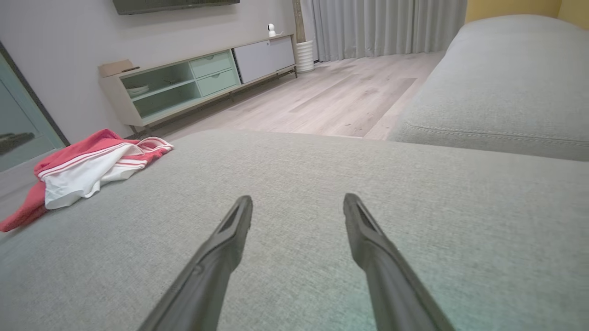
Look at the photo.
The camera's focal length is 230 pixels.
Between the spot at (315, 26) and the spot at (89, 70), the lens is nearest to the spot at (89, 70).
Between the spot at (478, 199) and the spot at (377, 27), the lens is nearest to the spot at (478, 199).
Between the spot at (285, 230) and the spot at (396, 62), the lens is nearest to the spot at (285, 230).
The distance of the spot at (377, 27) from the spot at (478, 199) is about 370 cm.
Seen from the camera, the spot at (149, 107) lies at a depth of 174 cm.
